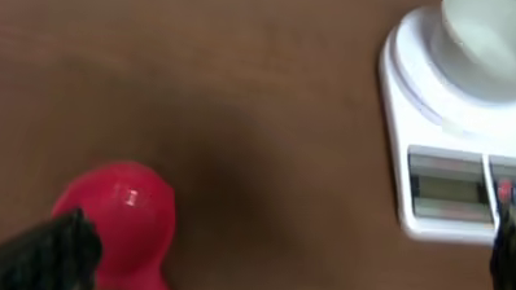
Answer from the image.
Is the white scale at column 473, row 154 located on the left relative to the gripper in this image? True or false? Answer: false
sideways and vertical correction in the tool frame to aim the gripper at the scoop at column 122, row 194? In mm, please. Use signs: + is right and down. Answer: -103, 90
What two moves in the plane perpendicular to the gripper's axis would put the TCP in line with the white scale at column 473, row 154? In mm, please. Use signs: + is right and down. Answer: 139, 122
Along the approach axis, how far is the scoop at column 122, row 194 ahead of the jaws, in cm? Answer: 12.1
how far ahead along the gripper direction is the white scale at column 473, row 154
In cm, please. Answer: 20.9
